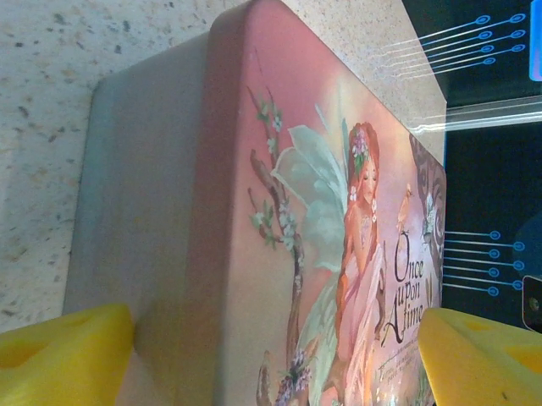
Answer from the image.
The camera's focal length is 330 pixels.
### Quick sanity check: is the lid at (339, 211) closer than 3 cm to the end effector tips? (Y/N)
N.

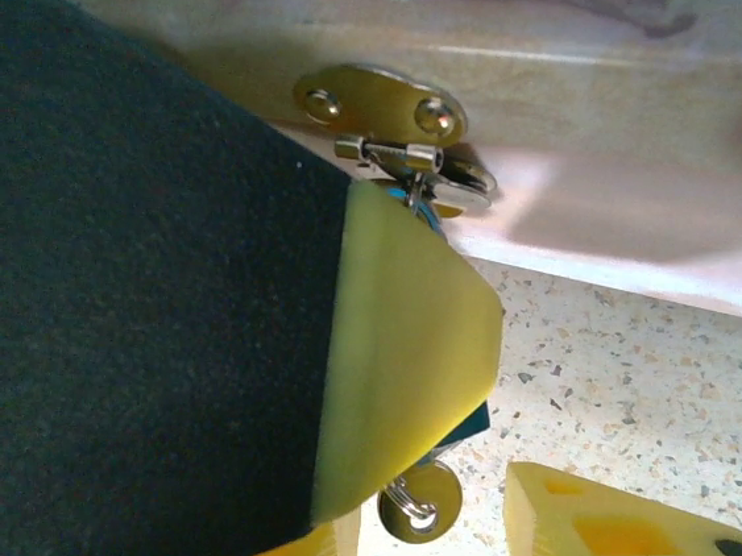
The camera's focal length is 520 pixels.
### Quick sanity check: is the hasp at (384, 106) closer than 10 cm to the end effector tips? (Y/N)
Y.

